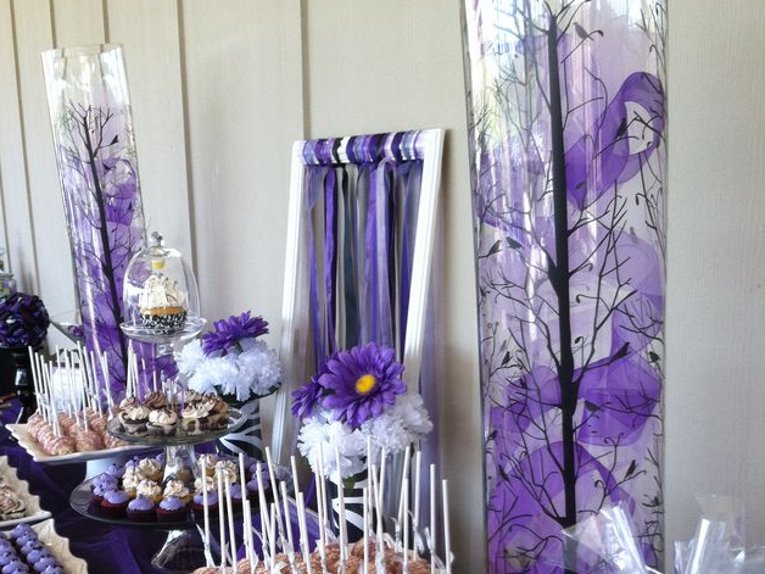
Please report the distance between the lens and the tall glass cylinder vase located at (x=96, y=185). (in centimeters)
311.8cm
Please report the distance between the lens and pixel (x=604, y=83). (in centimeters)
128.4cm
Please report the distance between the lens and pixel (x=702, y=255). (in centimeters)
168.4cm
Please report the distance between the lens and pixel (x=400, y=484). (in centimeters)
238.7cm
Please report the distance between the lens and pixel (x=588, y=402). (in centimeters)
136.8cm
